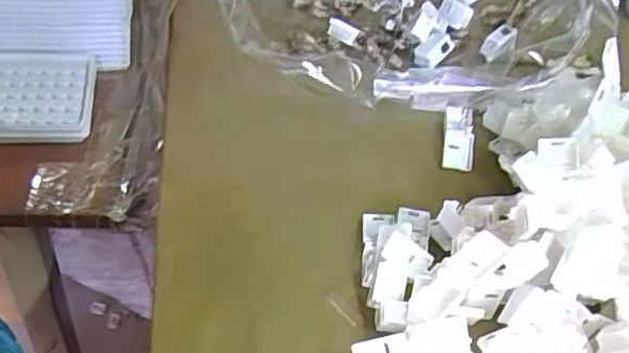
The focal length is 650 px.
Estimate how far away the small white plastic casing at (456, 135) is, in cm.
45.5
